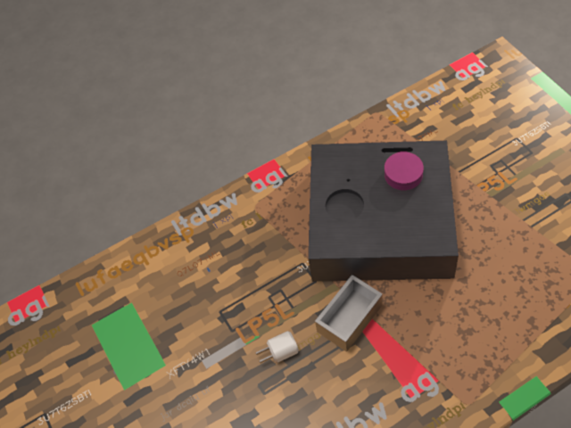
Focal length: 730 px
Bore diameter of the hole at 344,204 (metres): 0.05
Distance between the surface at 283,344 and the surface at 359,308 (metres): 0.12
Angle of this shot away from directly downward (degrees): 34
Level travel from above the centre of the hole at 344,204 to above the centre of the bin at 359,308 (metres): 0.14
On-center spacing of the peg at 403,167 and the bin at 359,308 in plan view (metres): 0.21
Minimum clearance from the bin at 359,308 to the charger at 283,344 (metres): 0.03
